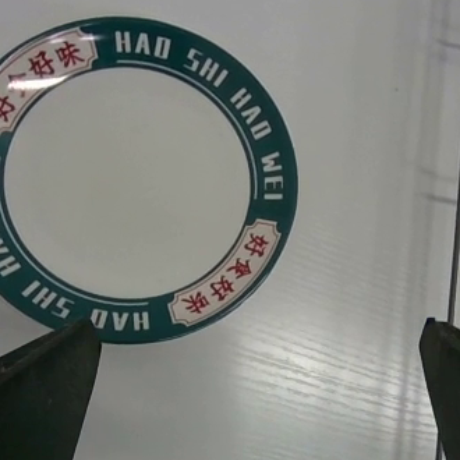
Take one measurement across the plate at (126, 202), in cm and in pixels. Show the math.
Real size ≈ 18.1 cm
Edge pixels: (122, 17), (122, 342)
Apparent size = 342 − 17 = 325 px
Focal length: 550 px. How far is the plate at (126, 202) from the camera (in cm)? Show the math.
Depth = focal length × real size / apparent size = 550 × 18.1 / 325 = 30.6 cm
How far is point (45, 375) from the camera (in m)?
0.115
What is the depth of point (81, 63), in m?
0.303
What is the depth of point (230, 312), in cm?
30.4
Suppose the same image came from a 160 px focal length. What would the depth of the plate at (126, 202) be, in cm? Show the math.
Depth = focal length × real size / apparent size = 160 × 18.1 / 325 = 8.9 cm
